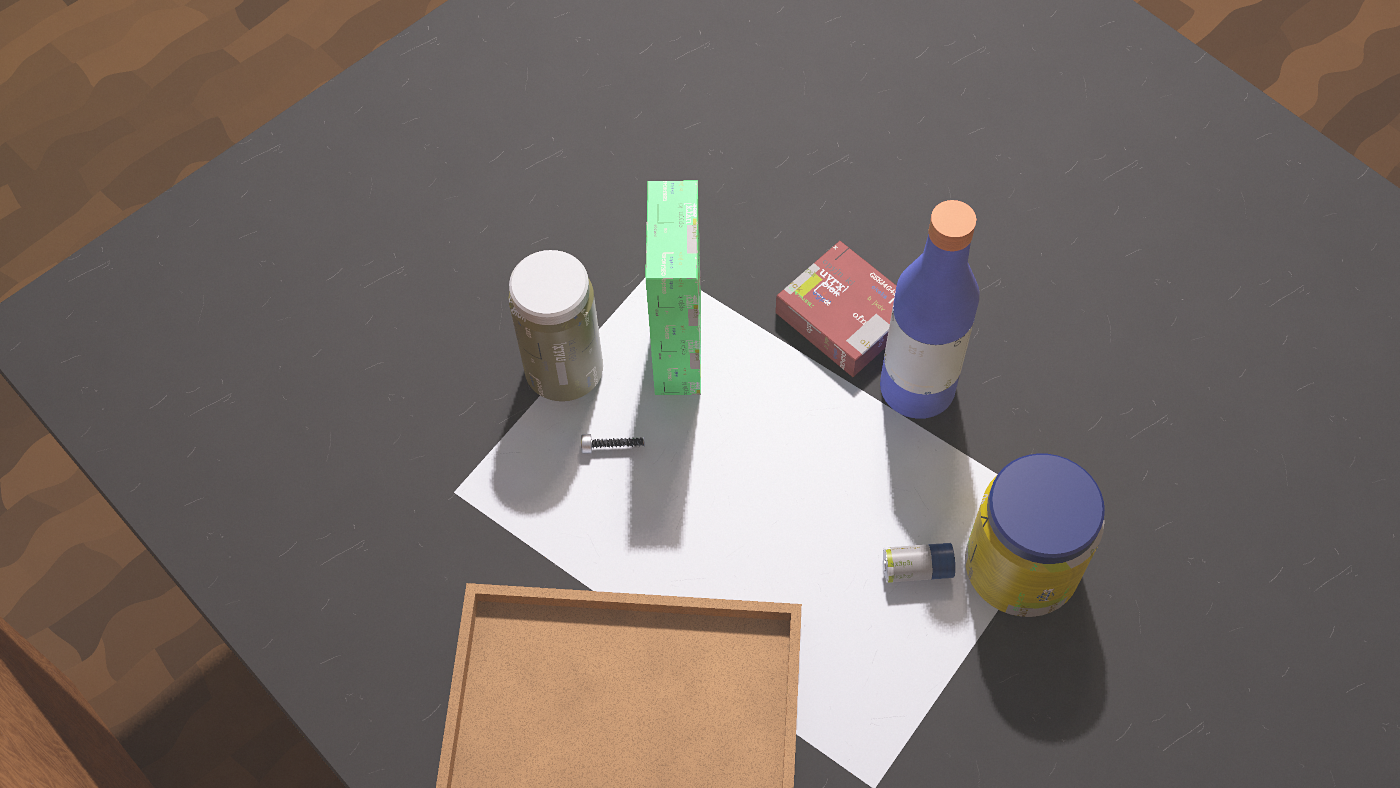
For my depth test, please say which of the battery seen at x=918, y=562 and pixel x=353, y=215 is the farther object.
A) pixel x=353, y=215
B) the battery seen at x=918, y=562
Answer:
A
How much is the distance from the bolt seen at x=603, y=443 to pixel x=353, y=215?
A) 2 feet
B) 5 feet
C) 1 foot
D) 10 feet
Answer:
C
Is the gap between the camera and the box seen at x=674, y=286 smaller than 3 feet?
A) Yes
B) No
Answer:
B
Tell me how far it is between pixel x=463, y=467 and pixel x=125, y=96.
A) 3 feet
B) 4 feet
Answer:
B
